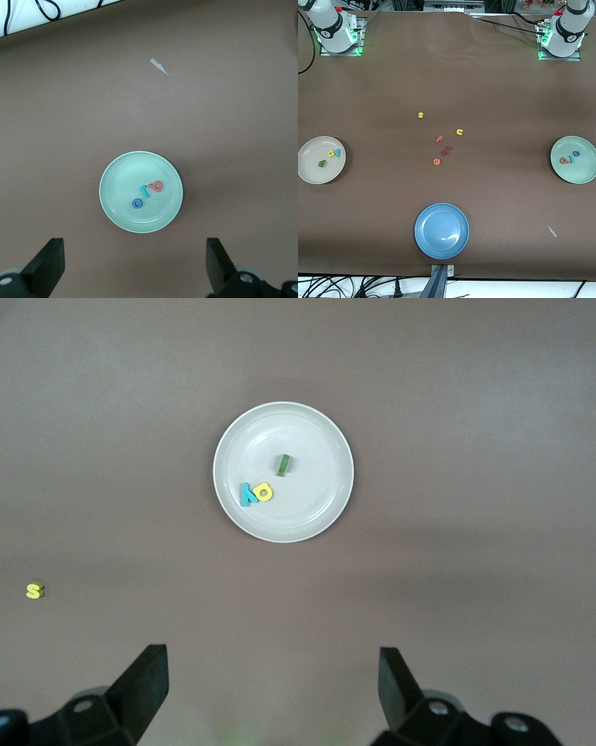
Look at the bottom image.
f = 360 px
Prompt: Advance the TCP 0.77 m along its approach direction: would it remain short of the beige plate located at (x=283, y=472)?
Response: no

